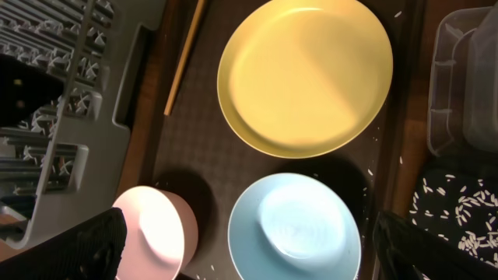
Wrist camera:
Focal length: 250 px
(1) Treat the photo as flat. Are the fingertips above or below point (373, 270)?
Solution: Above.
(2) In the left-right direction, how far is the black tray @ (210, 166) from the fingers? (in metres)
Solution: Left by 0.047 metres.
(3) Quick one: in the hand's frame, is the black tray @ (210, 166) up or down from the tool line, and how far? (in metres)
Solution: Down by 0.091 metres.
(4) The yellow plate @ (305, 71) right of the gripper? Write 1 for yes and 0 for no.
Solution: 1
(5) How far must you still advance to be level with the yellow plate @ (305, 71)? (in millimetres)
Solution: About 217 millimetres.
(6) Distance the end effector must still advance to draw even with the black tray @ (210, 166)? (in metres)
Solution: About 0.202 metres.
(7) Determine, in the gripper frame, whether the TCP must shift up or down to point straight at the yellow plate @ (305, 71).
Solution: Up.
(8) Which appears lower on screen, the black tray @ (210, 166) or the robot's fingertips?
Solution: The robot's fingertips.
